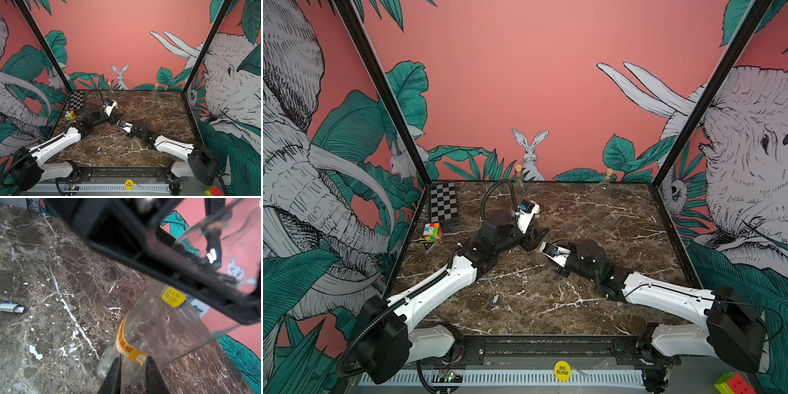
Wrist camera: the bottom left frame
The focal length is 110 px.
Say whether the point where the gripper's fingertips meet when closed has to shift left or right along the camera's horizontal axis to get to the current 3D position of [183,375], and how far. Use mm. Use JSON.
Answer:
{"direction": "right", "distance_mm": 143}

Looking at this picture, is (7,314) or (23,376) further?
(7,314)

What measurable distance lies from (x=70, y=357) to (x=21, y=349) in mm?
81

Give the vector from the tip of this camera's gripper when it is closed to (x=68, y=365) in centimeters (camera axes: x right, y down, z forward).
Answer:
(-11.9, 6.9, 11.2)

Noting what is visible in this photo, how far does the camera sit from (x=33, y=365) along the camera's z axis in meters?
0.19

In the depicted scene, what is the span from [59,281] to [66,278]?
0.061ft

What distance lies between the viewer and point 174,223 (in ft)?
1.90

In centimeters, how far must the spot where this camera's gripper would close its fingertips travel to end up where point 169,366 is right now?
25.0

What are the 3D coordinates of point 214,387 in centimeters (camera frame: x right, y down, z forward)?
(24.9, 25.1, 31.1)

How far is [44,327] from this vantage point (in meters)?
0.22

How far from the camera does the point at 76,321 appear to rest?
0.26 m

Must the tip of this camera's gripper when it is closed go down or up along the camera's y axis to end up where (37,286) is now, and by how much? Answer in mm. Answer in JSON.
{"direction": "up", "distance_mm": 74}

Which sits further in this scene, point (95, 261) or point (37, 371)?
point (95, 261)

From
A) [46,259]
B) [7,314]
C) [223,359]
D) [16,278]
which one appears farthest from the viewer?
[223,359]

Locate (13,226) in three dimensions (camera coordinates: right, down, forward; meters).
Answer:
(-0.338, -0.188, 0.331)

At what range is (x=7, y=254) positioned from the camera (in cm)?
27.5

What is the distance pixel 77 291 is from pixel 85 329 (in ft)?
0.34

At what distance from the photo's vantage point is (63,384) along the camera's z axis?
189 millimetres

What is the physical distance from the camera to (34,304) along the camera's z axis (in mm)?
240

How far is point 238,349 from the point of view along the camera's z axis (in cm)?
42.4

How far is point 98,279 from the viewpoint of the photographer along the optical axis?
355 mm

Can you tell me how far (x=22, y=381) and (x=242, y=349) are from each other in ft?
2.17

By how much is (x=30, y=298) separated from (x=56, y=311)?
5.9 centimetres

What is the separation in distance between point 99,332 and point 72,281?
15.5 cm

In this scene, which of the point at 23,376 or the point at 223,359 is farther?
the point at 223,359

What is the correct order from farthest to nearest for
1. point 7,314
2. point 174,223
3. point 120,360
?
point 174,223 > point 7,314 > point 120,360

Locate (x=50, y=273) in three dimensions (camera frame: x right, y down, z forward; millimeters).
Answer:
(-210, -55, 296)
